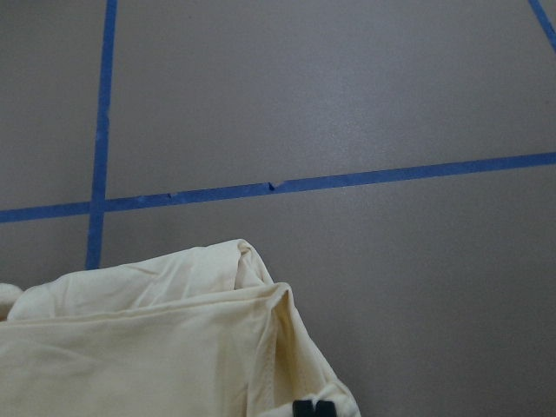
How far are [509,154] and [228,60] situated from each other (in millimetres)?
242

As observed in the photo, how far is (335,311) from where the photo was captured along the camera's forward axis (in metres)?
0.26

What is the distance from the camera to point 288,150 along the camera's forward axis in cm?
31.1

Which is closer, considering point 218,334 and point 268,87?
point 218,334

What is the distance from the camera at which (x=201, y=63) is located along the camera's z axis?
1.145 feet

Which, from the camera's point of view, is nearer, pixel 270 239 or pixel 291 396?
pixel 291 396

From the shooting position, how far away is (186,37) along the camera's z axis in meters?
0.36

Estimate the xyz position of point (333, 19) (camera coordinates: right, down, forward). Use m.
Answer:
(0.050, -0.174, 0.371)

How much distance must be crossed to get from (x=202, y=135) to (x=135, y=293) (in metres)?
0.13

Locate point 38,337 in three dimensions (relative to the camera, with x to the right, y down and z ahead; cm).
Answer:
(-13.9, 7.6, 23.2)

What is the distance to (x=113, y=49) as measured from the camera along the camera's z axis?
357 millimetres

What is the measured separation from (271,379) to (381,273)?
0.326 ft

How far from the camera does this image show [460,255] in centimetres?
27.7

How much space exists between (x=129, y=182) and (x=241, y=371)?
0.524 ft

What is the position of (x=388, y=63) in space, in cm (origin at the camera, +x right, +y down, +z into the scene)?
(9.5, -12.4, 34.8)

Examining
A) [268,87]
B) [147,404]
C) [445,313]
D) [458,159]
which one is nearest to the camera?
[147,404]

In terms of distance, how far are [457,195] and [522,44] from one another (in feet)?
0.56

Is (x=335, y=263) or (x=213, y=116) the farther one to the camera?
(x=213, y=116)

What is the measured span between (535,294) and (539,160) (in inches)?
4.23

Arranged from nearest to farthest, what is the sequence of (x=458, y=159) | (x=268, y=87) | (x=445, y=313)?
1. (x=445, y=313)
2. (x=458, y=159)
3. (x=268, y=87)

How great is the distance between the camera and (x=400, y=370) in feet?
0.81

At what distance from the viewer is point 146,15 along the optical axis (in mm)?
374

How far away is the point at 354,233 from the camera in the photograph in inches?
11.15
